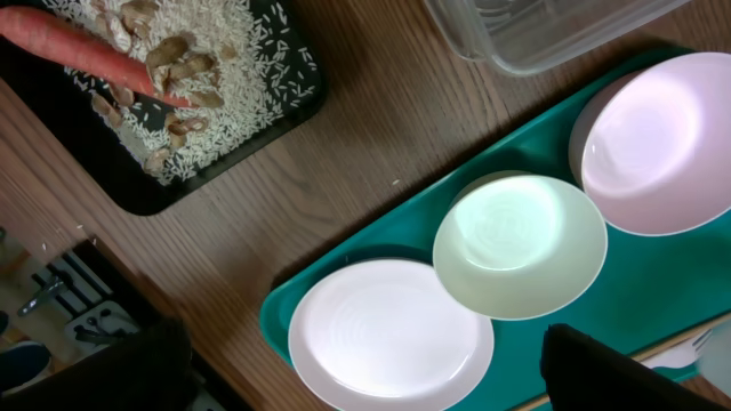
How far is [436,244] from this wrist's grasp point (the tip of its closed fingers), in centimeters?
18.5

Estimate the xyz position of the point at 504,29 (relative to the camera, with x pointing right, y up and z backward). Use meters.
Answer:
(0.095, 0.124, -0.256)

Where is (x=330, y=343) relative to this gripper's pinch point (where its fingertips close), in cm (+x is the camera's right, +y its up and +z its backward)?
(-3.5, -9.8, -26.4)

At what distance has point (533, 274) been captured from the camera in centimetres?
30.4

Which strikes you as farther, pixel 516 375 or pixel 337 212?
pixel 516 375

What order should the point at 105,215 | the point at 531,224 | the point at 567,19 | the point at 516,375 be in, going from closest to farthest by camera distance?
1. the point at 567,19
2. the point at 531,224
3. the point at 105,215
4. the point at 516,375

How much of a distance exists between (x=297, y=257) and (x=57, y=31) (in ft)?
0.77

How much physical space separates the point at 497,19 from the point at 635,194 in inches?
6.82

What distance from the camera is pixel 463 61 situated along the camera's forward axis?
26.7 centimetres

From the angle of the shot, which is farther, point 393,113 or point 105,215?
point 105,215

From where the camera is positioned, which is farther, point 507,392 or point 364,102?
point 507,392

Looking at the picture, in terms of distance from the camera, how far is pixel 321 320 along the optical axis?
348 millimetres

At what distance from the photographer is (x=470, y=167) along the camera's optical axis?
0.28m

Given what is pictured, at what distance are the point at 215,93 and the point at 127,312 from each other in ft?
0.70

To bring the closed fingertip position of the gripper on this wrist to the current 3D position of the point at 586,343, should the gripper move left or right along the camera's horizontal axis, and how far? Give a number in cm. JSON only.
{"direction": "right", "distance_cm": 4.8}

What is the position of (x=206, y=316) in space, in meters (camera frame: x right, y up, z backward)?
(-0.157, -0.107, -0.360)

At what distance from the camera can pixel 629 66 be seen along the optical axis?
25.4 centimetres

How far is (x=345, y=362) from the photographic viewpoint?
36.7cm

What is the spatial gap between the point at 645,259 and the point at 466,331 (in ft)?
0.55

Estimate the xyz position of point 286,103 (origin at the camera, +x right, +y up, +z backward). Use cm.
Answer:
(-6.1, 7.8, -27.8)

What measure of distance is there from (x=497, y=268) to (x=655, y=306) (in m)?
0.16

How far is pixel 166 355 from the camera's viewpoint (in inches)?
3.32

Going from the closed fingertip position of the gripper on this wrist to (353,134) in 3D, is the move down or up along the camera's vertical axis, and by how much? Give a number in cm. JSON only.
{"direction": "up", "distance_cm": 9.0}

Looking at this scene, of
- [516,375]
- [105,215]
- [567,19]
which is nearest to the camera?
[567,19]

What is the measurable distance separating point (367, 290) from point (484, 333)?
0.12 m

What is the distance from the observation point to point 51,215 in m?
0.32

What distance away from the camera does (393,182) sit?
0.30 m
